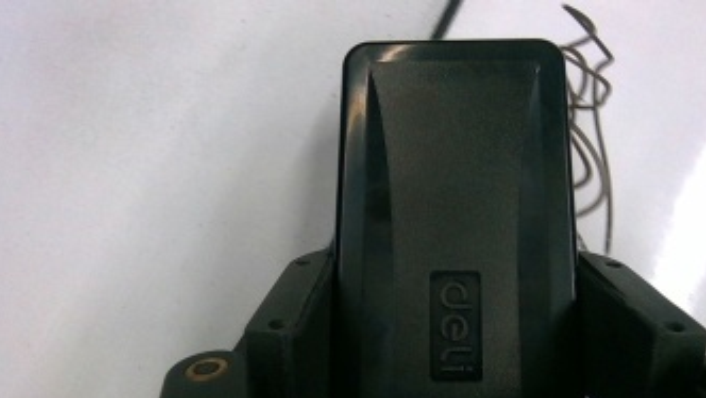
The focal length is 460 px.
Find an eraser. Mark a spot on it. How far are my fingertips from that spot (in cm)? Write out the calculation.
Where the fingertips would meet: at (454, 282), depth ≈ 11.2 cm
Eraser: at (451, 277), depth ≈ 8.1 cm
Forward = object depth − fingertip depth = 8.1 − 11.2 = -3.1 cm
Right of the fingertips ≈ -0.3 cm
Down from the fingertips ≈ -0.3 cm
Distance = √(forward² + right² + down²) = √((-3.1)² + (-0.3)² + (-0.3)²) = 3.1 cm
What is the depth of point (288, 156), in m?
0.135
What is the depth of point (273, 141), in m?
0.136
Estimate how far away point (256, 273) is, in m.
0.129
